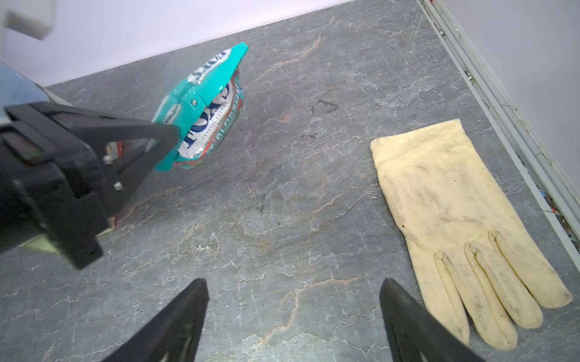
Coming at the cream fabric glove near (482, 267) from the side opposite the gripper: is that from the left or right in the image?
A) left
B) right
B
If the gripper moved right, as seen from its wrist camera, would that carry it toward the cream fabric glove near (482, 267)?
A) no
B) yes
B
Cropping away the upper part of the picture bit by bit, which of the teal packet near (202, 104) or the cream fabric glove near (482, 267) is the last to remain?
A) the cream fabric glove
B) the teal packet
A
